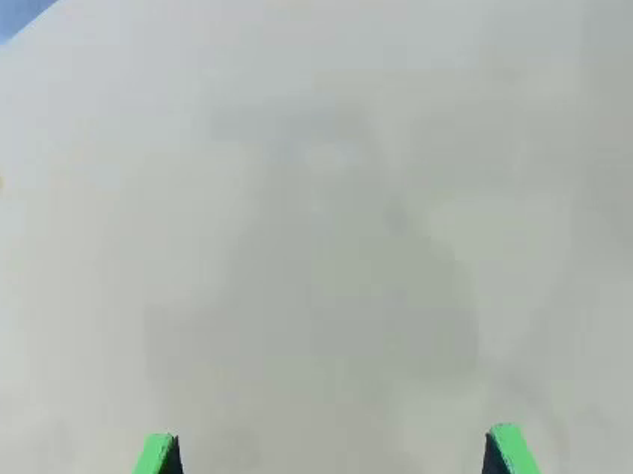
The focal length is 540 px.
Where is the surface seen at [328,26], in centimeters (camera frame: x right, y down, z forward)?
(0.6, -11.9, 29.0)

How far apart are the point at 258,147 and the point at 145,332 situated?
0.366 feet

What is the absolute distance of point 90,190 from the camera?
0.289 meters

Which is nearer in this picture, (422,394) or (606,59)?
(422,394)

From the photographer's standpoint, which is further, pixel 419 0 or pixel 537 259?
pixel 419 0

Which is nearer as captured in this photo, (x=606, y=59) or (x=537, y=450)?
(x=537, y=450)

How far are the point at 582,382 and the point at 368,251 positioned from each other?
0.122 m

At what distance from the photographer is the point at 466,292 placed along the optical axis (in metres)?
0.249

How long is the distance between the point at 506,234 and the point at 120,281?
0.198m

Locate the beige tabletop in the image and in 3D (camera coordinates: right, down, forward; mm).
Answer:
(350,193), at (17, -22, 267)

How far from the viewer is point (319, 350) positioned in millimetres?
252

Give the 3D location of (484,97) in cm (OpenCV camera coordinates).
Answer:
(8.6, -7.4, 26.9)

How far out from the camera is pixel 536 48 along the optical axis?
27.1 cm

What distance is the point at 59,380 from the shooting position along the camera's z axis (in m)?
0.268

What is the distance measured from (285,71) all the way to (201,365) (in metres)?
0.161

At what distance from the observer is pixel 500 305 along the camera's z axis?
0.245 meters

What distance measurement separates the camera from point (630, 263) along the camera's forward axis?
0.787 ft

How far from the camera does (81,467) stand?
0.255 m
